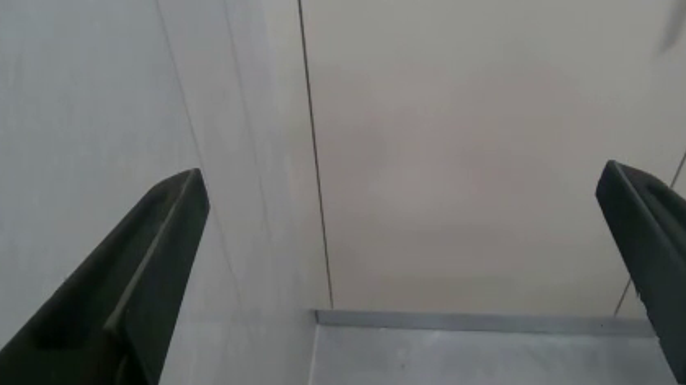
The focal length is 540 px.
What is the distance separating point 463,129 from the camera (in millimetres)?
529

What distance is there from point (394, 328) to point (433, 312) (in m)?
0.115

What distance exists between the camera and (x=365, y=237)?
2.082 feet

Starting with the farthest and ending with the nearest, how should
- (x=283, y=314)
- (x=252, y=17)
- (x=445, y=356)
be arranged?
(x=445, y=356) > (x=283, y=314) > (x=252, y=17)

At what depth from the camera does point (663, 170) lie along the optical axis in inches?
21.29

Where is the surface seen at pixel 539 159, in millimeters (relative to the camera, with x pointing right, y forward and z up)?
(203, 542, 35)

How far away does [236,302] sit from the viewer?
0.402 metres

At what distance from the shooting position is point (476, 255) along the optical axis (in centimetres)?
64.4

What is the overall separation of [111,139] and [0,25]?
0.212 feet

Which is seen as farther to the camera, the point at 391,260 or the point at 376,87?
the point at 391,260

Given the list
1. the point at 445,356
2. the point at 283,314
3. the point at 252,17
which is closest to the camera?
the point at 252,17

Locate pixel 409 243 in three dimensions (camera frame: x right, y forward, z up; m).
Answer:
(0.080, 0.637, -0.061)

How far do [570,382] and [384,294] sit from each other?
1.047 feet

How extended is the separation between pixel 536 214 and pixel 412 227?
0.463ft

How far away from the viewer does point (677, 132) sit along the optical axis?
0.511 meters

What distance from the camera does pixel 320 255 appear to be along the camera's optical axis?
659 millimetres

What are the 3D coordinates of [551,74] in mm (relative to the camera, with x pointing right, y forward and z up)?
(192, 484, 109)

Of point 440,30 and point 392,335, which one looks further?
point 392,335

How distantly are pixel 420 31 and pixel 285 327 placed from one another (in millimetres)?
333

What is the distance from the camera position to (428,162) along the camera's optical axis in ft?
1.826

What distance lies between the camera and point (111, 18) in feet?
0.730

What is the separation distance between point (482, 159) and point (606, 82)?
136 millimetres

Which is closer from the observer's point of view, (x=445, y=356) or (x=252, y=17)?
(x=252, y=17)
